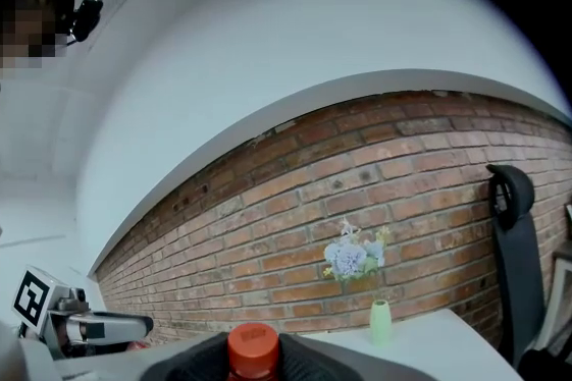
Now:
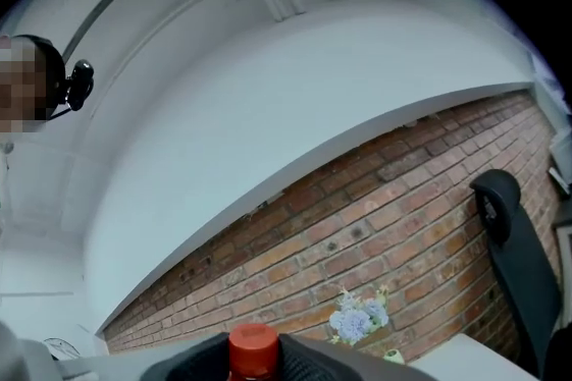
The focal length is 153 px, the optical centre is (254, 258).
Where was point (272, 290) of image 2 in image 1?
[268, 223]
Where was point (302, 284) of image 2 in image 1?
[300, 219]
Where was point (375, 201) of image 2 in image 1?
[389, 150]
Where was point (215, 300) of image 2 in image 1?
[208, 230]
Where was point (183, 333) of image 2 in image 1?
[172, 266]
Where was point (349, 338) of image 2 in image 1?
[342, 272]
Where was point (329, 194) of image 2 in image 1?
[343, 132]
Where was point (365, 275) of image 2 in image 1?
[366, 220]
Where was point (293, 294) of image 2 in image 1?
[289, 229]
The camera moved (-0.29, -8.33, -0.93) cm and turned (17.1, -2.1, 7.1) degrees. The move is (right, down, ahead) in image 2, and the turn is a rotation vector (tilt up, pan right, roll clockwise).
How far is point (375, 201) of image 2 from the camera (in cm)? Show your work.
Match in image 1: (389, 150)
Lens distortion: too large to triangulate
Depth by eye ≈ 38.2 cm
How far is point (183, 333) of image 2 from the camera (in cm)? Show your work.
Match in image 1: (172, 266)
Lens distortion: too large to triangulate
Depth by eye ≈ 71.9 cm
